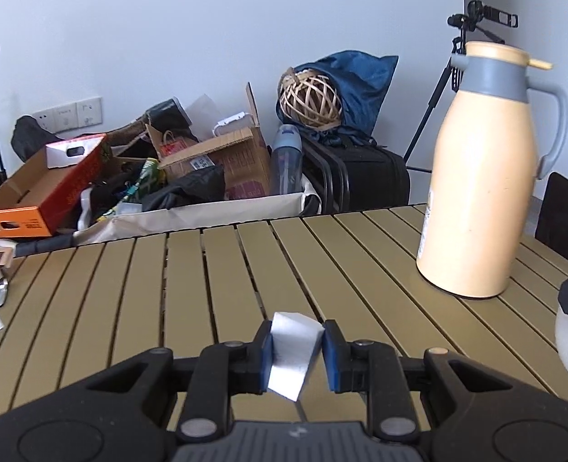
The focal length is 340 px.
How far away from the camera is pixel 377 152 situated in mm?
908

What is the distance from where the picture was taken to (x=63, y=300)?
407 millimetres

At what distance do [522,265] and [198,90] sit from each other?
1.007 m

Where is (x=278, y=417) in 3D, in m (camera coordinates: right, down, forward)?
(-0.006, 0.159, 0.260)

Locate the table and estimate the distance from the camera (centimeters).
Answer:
(220, 269), 47.8 centimeters

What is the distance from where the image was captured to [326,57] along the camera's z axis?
41.69 inches

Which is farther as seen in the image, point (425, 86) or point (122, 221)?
point (425, 86)

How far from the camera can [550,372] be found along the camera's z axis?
25.8 cm

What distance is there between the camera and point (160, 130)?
2.843ft

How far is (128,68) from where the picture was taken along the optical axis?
916 millimetres

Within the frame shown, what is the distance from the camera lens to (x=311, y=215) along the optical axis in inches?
26.65

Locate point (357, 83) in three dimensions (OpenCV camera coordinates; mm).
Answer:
(217, -446, 939)

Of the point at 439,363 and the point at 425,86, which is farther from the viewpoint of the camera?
the point at 425,86

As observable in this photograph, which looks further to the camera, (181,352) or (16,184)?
(16,184)

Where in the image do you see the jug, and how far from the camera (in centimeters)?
(482, 196), 33.9 centimeters

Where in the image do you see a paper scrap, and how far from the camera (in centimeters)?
(291, 357), 12.9 centimeters

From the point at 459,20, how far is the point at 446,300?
0.946m

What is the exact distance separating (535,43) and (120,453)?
2.625 meters

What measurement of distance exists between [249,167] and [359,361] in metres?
0.681

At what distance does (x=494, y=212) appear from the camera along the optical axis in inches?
13.34
